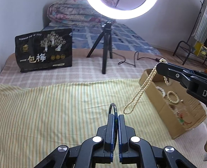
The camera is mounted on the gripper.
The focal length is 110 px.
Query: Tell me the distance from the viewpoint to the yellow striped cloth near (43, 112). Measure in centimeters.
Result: 25.9
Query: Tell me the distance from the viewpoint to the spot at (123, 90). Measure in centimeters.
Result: 36.5
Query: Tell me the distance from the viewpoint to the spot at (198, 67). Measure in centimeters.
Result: 172.1
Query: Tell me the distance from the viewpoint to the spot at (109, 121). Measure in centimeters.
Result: 10.1
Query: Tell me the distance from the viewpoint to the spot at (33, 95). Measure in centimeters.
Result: 28.8
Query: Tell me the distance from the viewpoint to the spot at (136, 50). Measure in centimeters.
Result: 70.0
